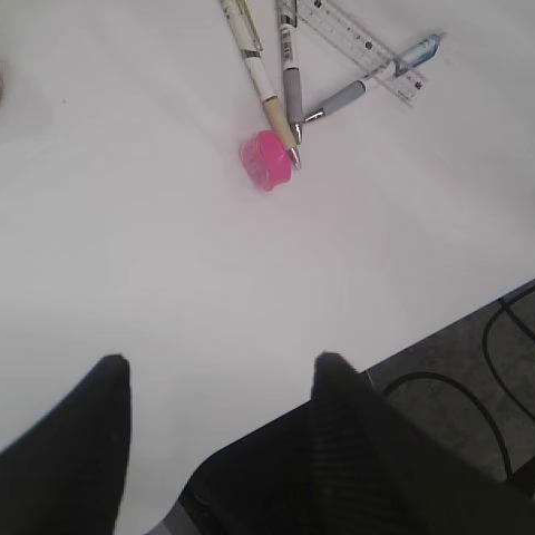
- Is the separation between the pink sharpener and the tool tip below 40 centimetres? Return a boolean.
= True
